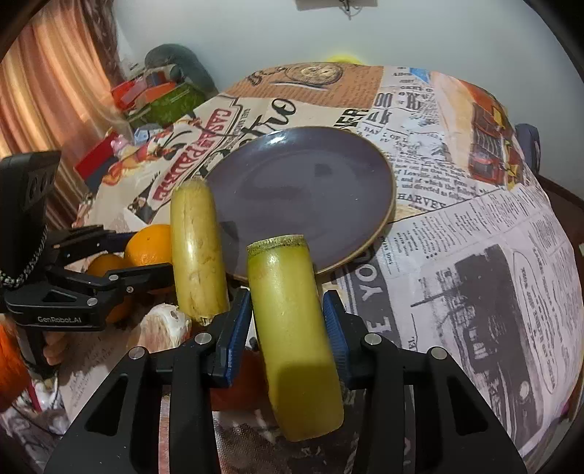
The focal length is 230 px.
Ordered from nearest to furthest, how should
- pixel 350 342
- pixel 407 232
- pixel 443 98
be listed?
1. pixel 350 342
2. pixel 407 232
3. pixel 443 98

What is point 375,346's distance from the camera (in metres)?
0.068

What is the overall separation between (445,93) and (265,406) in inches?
19.42

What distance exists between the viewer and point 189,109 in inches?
50.05

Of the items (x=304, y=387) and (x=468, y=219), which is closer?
(x=304, y=387)

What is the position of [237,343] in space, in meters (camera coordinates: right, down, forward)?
(-0.018, 0.038, 0.077)

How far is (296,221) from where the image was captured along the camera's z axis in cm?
18.9

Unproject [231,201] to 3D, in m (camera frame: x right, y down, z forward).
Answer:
(-0.055, -0.041, 0.224)

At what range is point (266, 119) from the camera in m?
0.361

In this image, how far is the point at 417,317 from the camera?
12.5 cm

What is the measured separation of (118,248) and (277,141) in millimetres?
210

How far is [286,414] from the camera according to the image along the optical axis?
8.1 cm

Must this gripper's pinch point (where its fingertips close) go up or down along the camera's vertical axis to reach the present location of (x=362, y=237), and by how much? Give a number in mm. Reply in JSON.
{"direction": "up", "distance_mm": 39}

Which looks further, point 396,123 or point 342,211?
point 396,123

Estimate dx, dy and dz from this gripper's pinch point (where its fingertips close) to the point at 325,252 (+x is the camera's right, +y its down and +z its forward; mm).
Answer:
(27, -29, 25)

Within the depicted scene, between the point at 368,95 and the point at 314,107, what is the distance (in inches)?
4.29

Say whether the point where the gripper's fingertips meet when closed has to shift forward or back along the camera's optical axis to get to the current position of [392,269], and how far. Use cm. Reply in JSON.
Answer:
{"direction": "forward", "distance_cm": 1.9}

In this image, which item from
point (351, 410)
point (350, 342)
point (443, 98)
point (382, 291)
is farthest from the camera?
point (443, 98)

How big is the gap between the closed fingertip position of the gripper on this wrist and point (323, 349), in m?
0.043

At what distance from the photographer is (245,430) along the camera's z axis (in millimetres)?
98

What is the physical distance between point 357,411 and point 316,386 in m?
0.049

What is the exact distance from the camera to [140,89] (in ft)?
3.338

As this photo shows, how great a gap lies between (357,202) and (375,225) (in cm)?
3.5

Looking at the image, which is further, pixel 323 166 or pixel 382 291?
pixel 323 166

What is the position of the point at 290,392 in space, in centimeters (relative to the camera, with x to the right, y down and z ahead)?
(0.2, 6.6, 8.3)

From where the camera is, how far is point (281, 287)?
100 mm

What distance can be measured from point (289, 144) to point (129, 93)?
158.5 centimetres
